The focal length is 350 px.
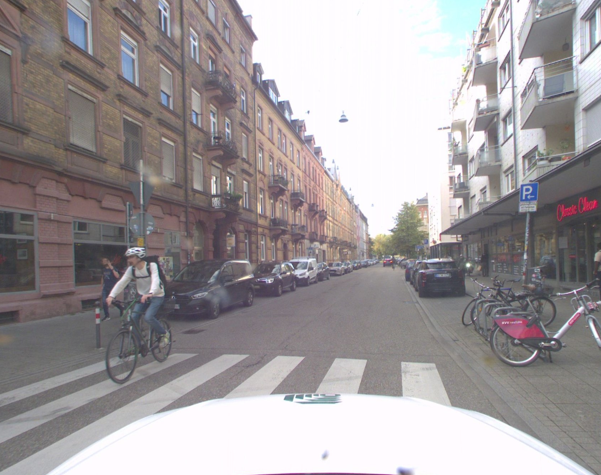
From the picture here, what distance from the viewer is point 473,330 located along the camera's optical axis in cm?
711

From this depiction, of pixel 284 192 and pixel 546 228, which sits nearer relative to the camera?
pixel 546 228

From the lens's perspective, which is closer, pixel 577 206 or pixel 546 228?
pixel 577 206

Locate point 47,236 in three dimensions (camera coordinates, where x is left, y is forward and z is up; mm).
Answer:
(7533, 10515, 7)

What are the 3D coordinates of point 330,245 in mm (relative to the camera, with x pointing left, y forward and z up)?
(-4851, 56720, -1498)

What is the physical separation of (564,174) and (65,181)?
48.4ft

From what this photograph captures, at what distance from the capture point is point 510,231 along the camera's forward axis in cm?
1883

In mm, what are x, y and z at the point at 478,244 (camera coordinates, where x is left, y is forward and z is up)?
(-13438, 25909, -568)

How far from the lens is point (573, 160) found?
8163mm

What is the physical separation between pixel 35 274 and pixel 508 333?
11841mm

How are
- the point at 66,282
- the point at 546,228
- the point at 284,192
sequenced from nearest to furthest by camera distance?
the point at 66,282, the point at 546,228, the point at 284,192

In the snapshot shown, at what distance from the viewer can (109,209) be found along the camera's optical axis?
13.1 metres

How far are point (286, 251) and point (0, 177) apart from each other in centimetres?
2611

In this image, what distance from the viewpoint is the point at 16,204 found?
9.85m

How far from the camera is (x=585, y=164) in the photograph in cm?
841

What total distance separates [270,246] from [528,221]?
62.2 ft

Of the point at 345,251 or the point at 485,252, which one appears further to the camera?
the point at 345,251

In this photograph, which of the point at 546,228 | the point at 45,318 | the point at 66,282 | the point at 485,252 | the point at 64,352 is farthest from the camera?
the point at 485,252

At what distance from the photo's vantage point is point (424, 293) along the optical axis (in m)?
14.0

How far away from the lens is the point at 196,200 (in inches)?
731

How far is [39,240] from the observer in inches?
404

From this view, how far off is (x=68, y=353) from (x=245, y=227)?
18.4 m

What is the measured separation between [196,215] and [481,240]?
19.7 m
